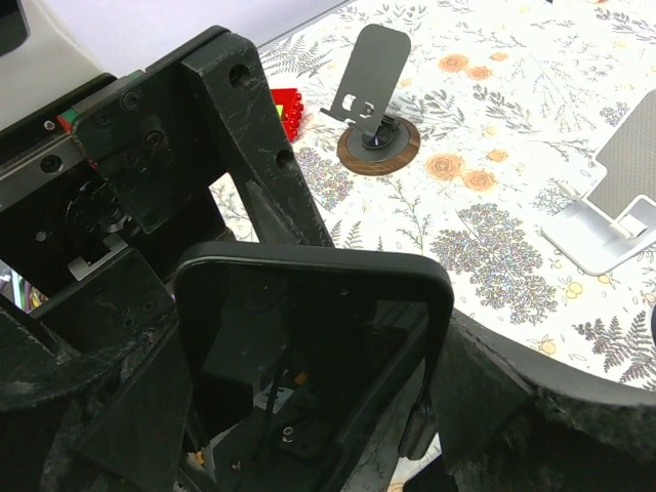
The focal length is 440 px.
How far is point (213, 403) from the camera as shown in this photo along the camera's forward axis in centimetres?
12.7

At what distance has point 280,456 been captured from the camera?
5.19 inches

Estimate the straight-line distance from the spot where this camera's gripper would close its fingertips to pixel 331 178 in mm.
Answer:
363

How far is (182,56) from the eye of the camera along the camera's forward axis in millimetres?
137

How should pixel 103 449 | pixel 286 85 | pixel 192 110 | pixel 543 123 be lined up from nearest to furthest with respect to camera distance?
pixel 103 449
pixel 192 110
pixel 543 123
pixel 286 85

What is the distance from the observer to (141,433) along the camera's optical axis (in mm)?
93

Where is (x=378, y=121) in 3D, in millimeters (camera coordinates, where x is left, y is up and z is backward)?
(-50, 122, -438)

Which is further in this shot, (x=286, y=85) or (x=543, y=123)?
(x=286, y=85)

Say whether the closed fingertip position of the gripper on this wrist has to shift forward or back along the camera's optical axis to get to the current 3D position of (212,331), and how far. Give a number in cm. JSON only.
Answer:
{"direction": "back", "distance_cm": 3.5}

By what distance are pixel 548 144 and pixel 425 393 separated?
0.42m

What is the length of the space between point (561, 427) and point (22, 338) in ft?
0.43

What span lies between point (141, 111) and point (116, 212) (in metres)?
0.04

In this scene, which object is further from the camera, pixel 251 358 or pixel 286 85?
pixel 286 85

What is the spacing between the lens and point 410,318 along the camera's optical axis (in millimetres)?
110

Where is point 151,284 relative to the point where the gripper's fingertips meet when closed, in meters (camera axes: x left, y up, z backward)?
(0.063, 0.005, -0.018)

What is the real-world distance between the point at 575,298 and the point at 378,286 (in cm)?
32.4

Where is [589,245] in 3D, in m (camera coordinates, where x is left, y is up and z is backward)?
(-0.223, 0.000, -0.382)

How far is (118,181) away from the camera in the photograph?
141 mm

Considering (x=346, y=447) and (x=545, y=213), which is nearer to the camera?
(x=346, y=447)

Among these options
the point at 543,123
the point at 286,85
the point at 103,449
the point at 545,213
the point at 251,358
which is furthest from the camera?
the point at 286,85

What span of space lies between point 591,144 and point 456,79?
17.9 cm

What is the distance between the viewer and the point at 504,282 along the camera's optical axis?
0.39 meters

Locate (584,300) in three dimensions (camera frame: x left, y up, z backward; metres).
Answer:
(-0.208, -0.045, -0.363)

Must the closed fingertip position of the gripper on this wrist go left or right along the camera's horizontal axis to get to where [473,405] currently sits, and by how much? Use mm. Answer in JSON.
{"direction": "right", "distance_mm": 38}

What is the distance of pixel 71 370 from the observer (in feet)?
0.27

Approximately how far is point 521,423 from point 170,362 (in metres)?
0.08

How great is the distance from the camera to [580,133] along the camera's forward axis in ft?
1.52
